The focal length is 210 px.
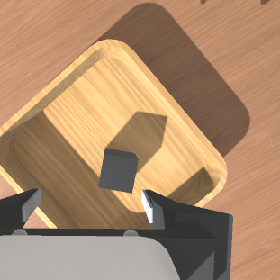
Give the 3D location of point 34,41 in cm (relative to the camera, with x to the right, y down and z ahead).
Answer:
(-12.9, -12.0, 23.0)

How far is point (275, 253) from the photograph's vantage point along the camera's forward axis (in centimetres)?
30.8

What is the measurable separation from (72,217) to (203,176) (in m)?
0.17

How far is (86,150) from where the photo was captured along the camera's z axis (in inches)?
9.94

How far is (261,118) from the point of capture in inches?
11.11

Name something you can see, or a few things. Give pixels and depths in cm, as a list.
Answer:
- tray (94, 122): 25.0 cm
- cube (118, 170): 22.3 cm

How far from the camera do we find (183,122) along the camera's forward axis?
0.23m

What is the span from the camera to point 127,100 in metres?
0.25

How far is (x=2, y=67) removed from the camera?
0.23 m

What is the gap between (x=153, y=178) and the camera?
26.9cm

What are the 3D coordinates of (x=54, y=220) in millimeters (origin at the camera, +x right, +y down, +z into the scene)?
(-97, 90, 223)

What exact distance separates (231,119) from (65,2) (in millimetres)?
251

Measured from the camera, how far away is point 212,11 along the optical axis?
0.26m
